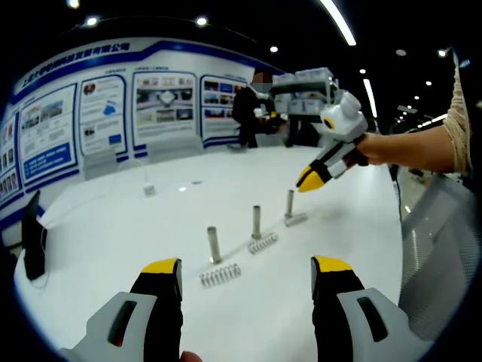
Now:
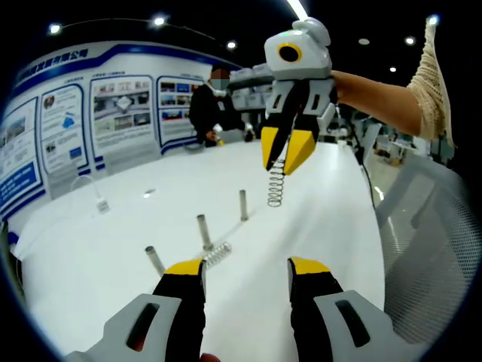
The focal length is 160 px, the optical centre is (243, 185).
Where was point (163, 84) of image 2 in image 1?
[206, 83]
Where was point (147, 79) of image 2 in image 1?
[190, 76]
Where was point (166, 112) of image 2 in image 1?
[208, 110]
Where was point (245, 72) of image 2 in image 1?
[288, 77]
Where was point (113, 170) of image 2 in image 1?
[155, 159]
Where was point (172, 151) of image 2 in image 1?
[215, 148]
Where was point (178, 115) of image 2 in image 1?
[220, 114]
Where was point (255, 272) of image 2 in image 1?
[296, 260]
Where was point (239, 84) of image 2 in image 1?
[282, 88]
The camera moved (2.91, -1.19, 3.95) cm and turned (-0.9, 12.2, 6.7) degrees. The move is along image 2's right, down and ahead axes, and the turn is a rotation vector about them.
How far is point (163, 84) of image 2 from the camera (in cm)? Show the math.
In image 1: (206, 83)
Lens distortion: too large to triangulate
Depth by eye ≈ 180.4 cm
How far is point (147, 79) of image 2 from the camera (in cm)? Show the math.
In image 1: (190, 76)
Lens distortion: too large to triangulate
Depth by eye ≈ 157.1 cm
